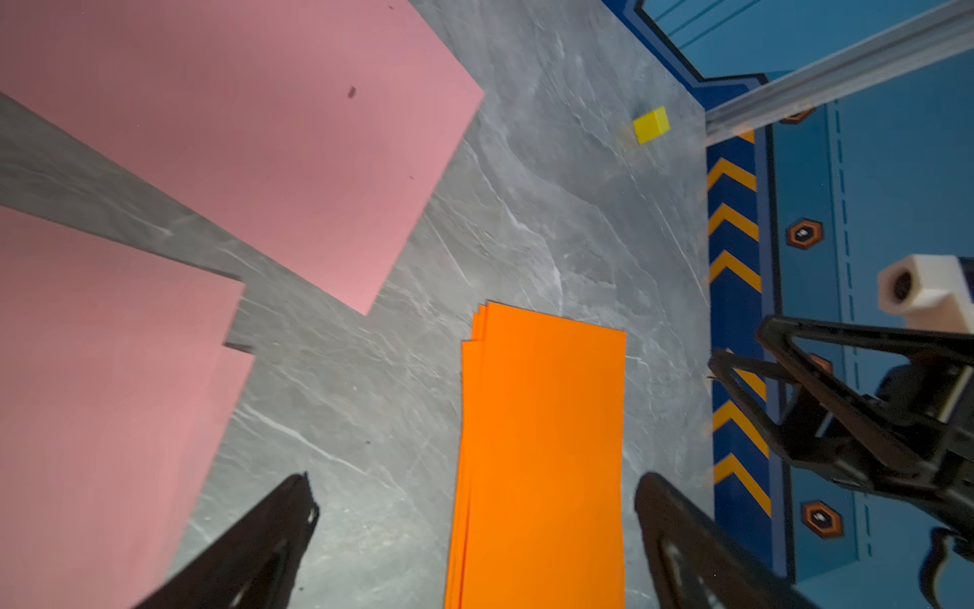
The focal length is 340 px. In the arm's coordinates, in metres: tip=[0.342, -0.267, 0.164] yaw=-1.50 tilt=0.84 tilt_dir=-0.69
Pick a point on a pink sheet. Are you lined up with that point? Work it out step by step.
Pink sheet: at (289, 112)
Going straight down, the gripper lands at: (331, 406)
Offset right in the picture ≈ -0.031 m
Offset up in the picture ≈ 0.168 m
Picture right, in the arm's axes = (cos(yaw), sin(yaw)) = (cos(-1.50), sin(-1.50)) = (0.071, -0.997)
Picture up, in the arm's axes = (-sin(yaw), cos(yaw)) = (0.997, 0.071)
Move = offset right * picture right + offset up * picture up = -0.031 * (0.071, -0.997) + 0.168 * (0.997, 0.071) = (0.165, 0.043) m
Goal = tip + move = (0.342, -0.267) + (0.165, 0.043) = (0.507, -0.224) m
Length of the move = sqrt(0.165^2 + 0.043^2) = 0.171 m
Lined up (within 0.02 m)? 0.171 >= 0.02, so no
